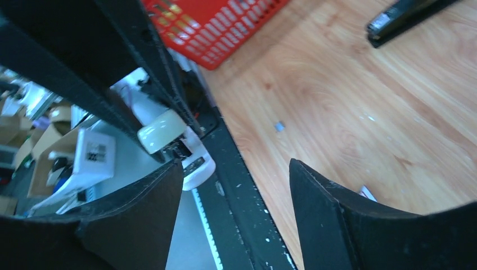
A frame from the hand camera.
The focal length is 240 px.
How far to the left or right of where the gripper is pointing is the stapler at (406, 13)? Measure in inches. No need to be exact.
right: 10

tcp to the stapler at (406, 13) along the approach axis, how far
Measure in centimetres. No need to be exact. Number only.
27

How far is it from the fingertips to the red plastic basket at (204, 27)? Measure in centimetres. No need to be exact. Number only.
40

